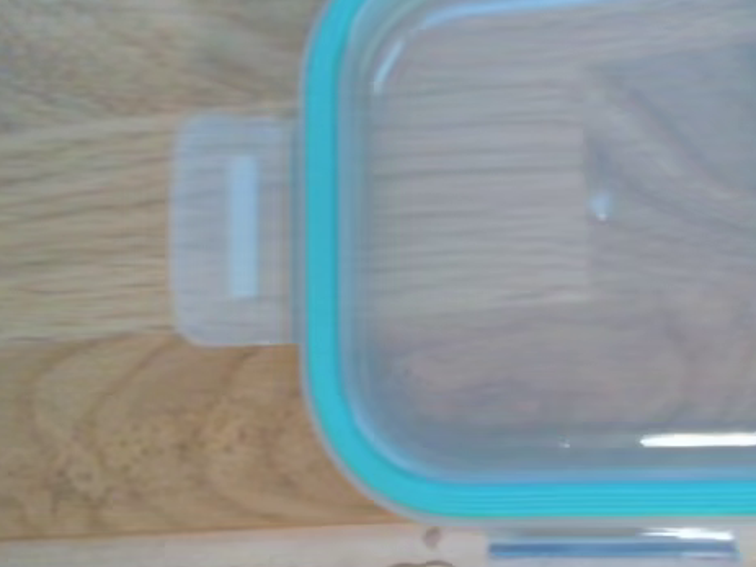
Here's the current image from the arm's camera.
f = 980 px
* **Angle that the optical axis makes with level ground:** 75°
